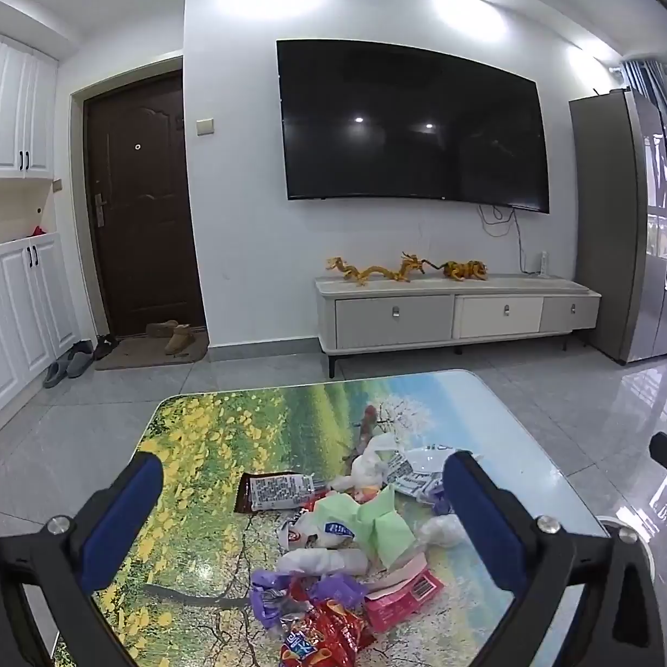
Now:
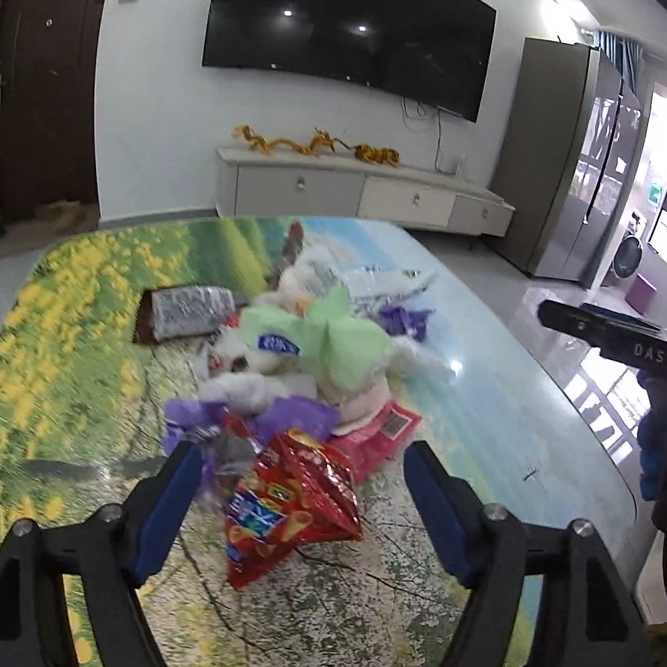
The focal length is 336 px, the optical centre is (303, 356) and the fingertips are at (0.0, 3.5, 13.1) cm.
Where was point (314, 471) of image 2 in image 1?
[336, 628]
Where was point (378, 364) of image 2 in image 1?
[417, 543]
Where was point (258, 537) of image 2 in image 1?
[299, 659]
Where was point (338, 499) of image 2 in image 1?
[346, 647]
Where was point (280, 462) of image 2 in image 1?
[319, 619]
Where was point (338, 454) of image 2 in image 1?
[355, 618]
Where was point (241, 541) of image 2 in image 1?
[289, 659]
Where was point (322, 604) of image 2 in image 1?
out of view
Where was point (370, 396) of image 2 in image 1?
[406, 569]
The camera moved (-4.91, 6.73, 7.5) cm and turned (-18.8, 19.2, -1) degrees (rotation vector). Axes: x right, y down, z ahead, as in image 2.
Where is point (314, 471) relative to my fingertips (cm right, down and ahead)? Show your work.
Match in image 1: (336, 628)
Lens distortion: too large to triangulate
Depth by eye: about 13.2 cm
Right of the camera: about 0.4 cm
Down from the camera: about 4.7 cm
Offset = (right, down, depth) - fingertips = (0.4, 4.7, 13.2) - (0.0, 3.5, 13.1) = (0.4, 1.2, 0.1) cm
Between the fingers? maybe
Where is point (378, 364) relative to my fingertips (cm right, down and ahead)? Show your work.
Match in image 1: (417, 543)
Lens distortion: too large to triangulate
Depth by eye: about 20.6 cm
Right of the camera = (x - centre x) * depth / focal length = (378 - 303) * 20.6 / 336 = 4.6 cm
Down from the camera = (y - centre y) * depth / focal length = (364 - 356) * 20.6 / 336 = 0.5 cm
Offset = (right, down, depth) - fingertips = (4.6, 0.5, 20.6) - (0.0, 3.5, 13.1) = (4.6, -3.0, 7.5) cm
Between the fingers? no
